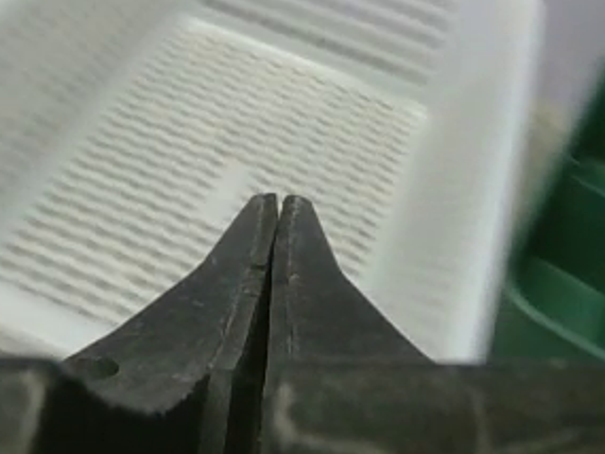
Checking: how far is the surface at (x=584, y=344) from my camera right now in meters? Roughly is fine.
Approximately 0.35 metres.
Checking: how far is the surface at (x=540, y=158) from my camera right now in meters? Roughly is fine.
Approximately 0.55 metres.
Checking: how far is the surface at (x=200, y=51) from my camera right now in meters? Roughly is fine.
Approximately 0.55 metres.
